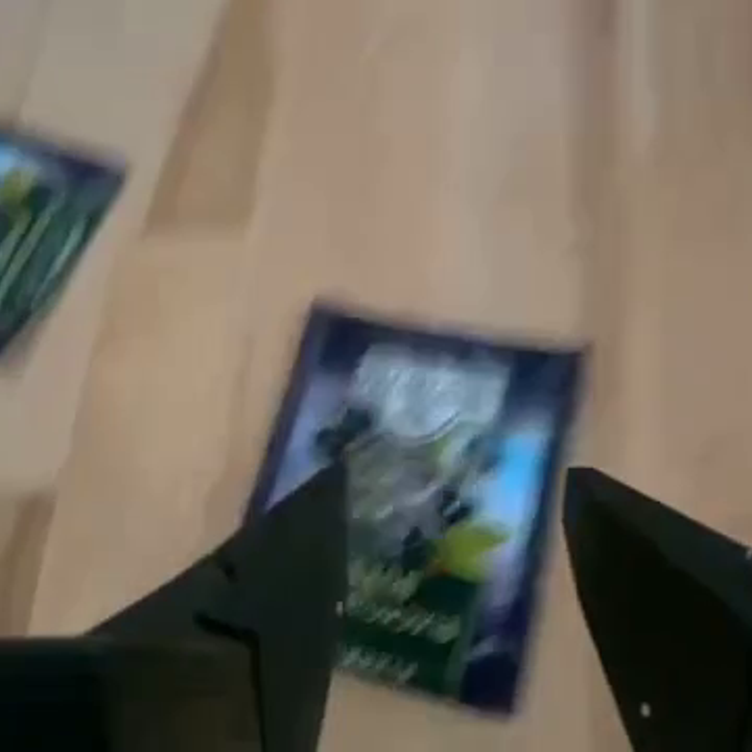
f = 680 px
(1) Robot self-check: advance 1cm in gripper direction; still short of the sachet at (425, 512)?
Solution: Yes.
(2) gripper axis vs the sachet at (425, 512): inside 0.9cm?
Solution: No.
